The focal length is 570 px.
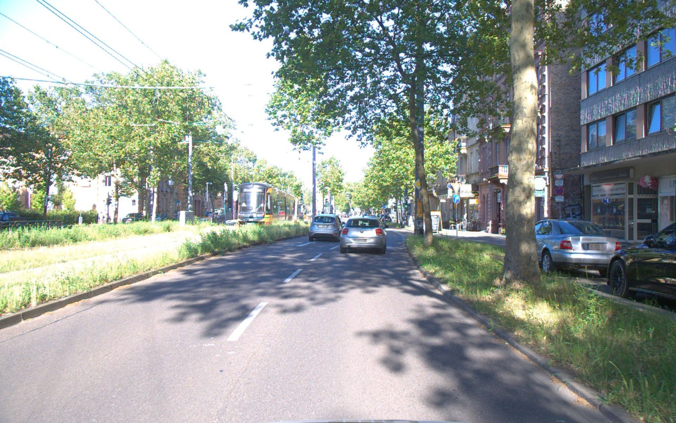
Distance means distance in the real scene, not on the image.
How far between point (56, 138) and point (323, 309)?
3818cm

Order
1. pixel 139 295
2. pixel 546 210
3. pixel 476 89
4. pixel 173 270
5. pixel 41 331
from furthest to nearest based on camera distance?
1. pixel 546 210
2. pixel 476 89
3. pixel 173 270
4. pixel 139 295
5. pixel 41 331

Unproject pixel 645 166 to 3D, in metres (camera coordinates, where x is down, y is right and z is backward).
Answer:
(-1.75, 13.32, -25.07)

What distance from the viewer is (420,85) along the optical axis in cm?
2430

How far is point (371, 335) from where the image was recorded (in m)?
7.19

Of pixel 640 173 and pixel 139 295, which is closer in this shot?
pixel 139 295

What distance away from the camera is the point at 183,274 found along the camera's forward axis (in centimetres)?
1389

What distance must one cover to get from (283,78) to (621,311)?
15.6m

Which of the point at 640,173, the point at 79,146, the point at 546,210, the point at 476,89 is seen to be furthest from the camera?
the point at 79,146

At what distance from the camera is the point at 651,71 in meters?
24.3

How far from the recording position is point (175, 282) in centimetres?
1228

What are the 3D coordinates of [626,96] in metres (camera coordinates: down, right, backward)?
(-4.97, 13.17, -26.44)

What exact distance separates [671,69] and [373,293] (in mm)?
18543

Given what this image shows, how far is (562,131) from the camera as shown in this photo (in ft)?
117

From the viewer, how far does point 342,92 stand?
23507 mm

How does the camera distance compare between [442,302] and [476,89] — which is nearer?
[442,302]

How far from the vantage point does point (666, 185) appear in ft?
76.9

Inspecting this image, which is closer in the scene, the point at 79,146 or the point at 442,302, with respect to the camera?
the point at 442,302

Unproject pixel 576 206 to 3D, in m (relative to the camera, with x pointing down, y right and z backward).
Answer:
(-0.10, 14.79, -36.15)

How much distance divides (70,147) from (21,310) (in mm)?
40696

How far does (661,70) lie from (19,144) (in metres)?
41.5

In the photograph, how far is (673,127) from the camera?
21490mm

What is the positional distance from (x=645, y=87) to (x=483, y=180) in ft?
91.3
